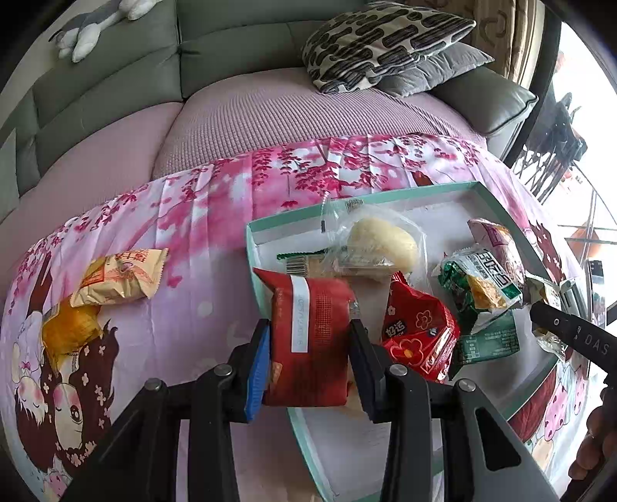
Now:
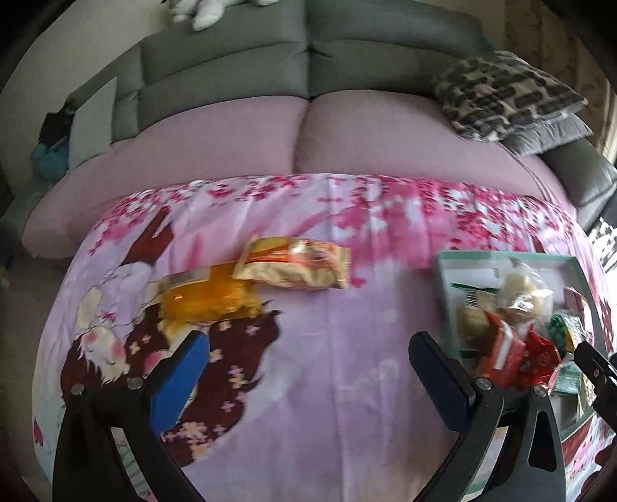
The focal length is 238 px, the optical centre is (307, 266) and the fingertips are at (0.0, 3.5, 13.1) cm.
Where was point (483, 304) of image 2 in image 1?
[313, 271]
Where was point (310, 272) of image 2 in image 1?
[122, 284]
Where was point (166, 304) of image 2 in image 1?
[46, 344]
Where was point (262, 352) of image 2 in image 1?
[111, 369]
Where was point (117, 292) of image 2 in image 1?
[26, 343]
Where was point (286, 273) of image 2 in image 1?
[103, 291]
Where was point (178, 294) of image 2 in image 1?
[44, 333]
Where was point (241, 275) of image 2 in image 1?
[75, 302]
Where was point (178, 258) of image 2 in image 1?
[54, 299]
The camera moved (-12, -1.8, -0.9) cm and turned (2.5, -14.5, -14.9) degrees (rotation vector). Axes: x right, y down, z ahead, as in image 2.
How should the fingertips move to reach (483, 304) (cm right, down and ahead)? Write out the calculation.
Match in image 1: (313, 271)
Lens distortion: too large to triangulate
Estimated depth ≈ 17.6 cm
Right of the camera ≈ 16.6 cm
Down from the camera ≈ 3.6 cm
From the fingertips = (right, down, depth) - fingertips = (16.6, 3.6, 17.6) - (0.0, 3.5, 13.1) = (16.6, 0.1, 4.5) cm
Between the fingers? no
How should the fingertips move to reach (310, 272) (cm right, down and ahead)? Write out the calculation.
Match in image 1: (122, 284)
Lens distortion: too large to triangulate
Estimated depth ≈ 20.4 cm
Right of the camera = (x - centre x) * depth / focal length = (310 - 307) * 20.4 / 238 = 0.3 cm
Down from the camera = (y - centre y) * depth / focal length = (272 - 266) * 20.4 / 238 = 0.5 cm
From the fingertips = (right, down, depth) - fingertips = (0.3, 0.5, 20.4) - (0.0, 3.5, 13.1) = (0.3, -3.0, 7.3) cm
Between the fingers? no
